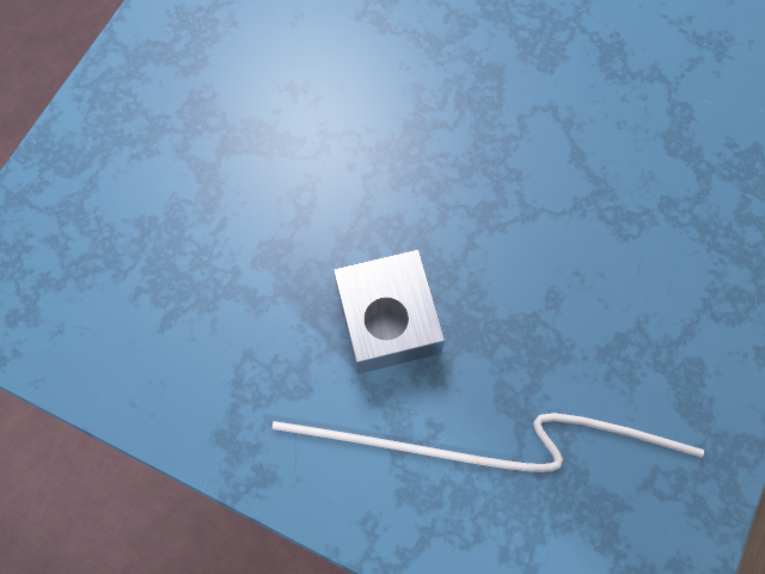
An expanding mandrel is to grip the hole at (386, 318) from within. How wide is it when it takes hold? 3.4 centimeters
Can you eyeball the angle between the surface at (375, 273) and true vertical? 90°
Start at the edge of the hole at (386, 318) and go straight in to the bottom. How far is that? 3.7 centimeters
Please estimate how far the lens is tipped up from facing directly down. 19°
